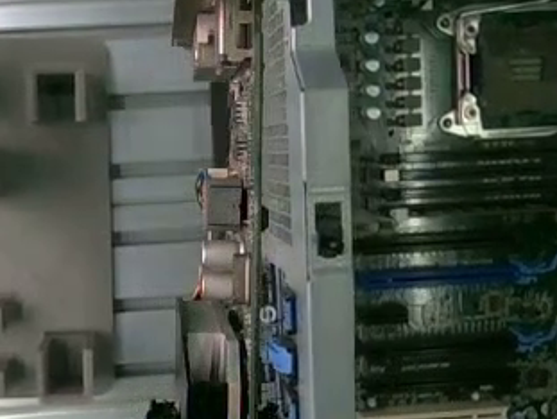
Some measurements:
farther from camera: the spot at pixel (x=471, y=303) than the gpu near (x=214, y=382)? yes
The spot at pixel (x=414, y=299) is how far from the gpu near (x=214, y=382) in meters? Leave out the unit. 0.304
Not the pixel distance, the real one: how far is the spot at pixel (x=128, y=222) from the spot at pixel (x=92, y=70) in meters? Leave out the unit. 0.091
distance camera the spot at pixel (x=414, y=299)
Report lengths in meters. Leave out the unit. 0.426
